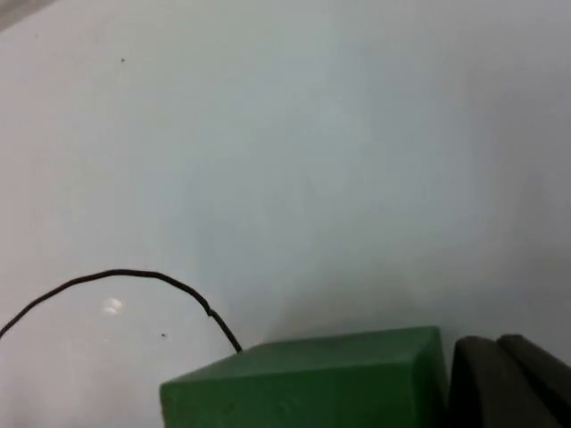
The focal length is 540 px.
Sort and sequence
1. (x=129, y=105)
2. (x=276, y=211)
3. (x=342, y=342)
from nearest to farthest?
(x=342, y=342), (x=276, y=211), (x=129, y=105)

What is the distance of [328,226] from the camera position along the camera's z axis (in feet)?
0.509

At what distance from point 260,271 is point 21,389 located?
0.101m

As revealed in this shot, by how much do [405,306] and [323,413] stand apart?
0.184ft

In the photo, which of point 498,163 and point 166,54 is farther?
point 166,54

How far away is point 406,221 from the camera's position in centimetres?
14.7

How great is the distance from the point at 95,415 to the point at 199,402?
9.1cm

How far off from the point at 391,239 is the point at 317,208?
0.076ft

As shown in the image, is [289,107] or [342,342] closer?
[342,342]

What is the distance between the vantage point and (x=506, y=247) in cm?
13.8

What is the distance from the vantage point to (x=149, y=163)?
0.180 meters

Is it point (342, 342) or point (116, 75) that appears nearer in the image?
point (342, 342)

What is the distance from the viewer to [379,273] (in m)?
0.149

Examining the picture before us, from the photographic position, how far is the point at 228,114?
17.0 centimetres

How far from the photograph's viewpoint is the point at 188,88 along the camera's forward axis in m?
0.176

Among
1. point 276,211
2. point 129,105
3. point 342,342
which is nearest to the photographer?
point 342,342

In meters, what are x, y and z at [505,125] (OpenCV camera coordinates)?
(0.056, -0.027, 0.140)

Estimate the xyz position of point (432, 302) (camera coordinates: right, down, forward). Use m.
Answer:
(0.039, 0.019, 0.143)

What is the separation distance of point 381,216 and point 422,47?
0.047 meters

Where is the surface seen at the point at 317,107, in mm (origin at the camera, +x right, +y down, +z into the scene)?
(10, -36, 159)

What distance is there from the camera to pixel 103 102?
18.9 cm

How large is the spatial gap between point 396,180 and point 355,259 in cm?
2.5

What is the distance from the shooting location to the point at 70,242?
190 millimetres
